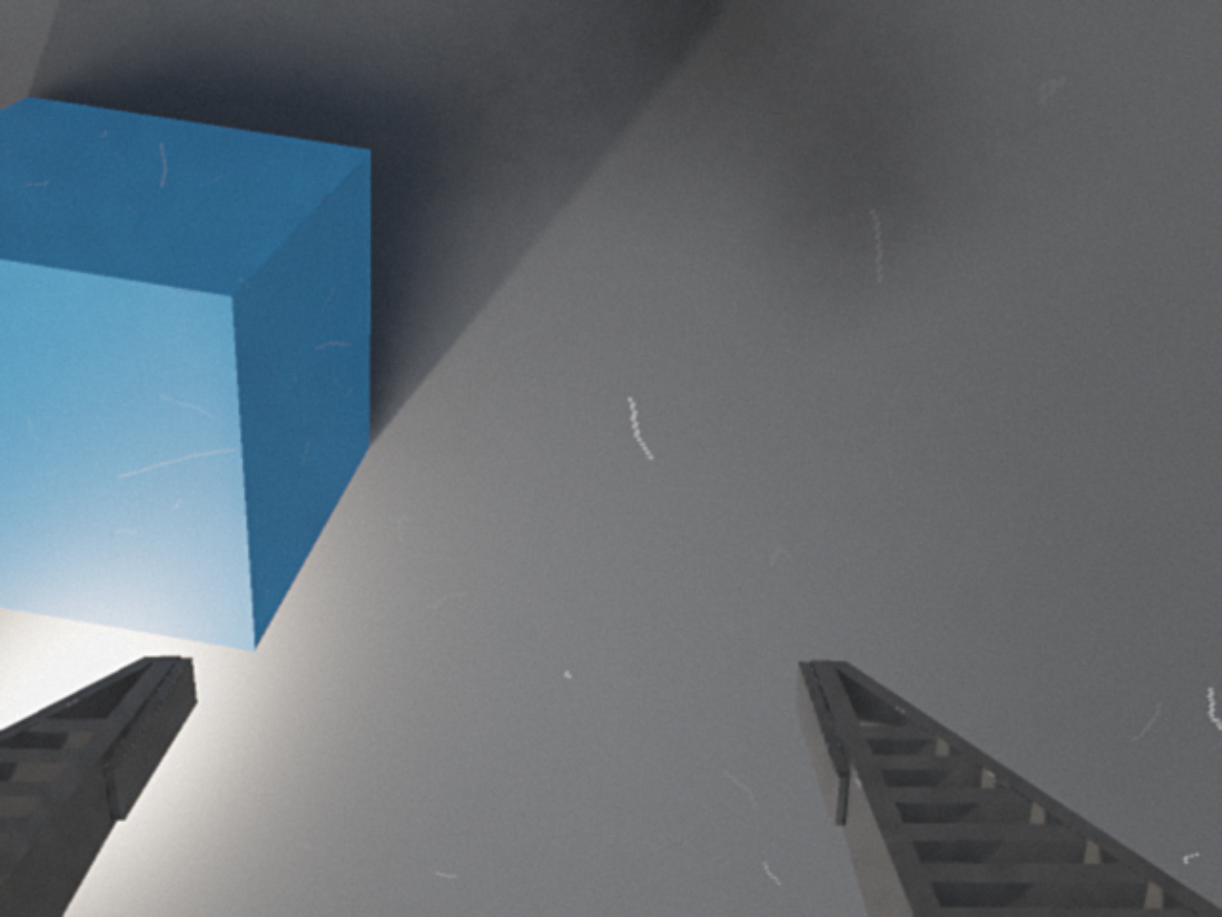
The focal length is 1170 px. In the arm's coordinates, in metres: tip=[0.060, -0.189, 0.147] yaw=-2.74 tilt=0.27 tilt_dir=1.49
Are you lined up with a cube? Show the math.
Cube: pixel (174, 365)
Going straight down, the gripper lands at: (575, 414)
Error right in the picture ≈ -0.036 m
Error up in the picture ≈ 0.030 m
Picture right, in the arm's axes = (cos(yaw), sin(yaw)) = (cos(-2.74), sin(-2.74)) = (-0.920, -0.391)
Picture up, in the arm's axes = (-sin(yaw), cos(yaw)) = (0.391, -0.920)
Move = error right × picture right + error up × picture up = -0.036 × (-0.920, -0.391) + 0.030 × (0.391, -0.920) = (0.045, -0.014) m
New position = tip + move = (0.060, -0.189) + (0.045, -0.014) = (0.105, -0.203) m
Length of the move = √(0.045² + (-0.014)²) = 0.047 m
Lined up (within 0.02 m)? 0.047 ≥ 0.02, so no
